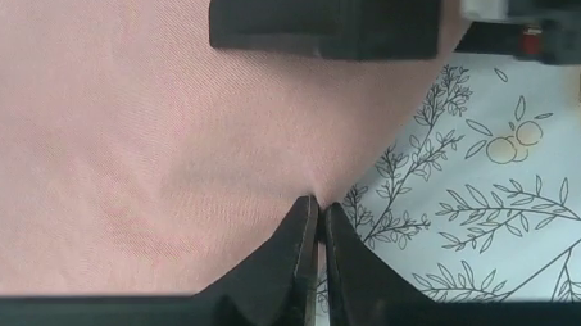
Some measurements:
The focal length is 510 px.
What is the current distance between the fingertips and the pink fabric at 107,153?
It measures 8.4 centimetres.

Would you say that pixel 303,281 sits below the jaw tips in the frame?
Yes.

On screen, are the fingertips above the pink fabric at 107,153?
No.

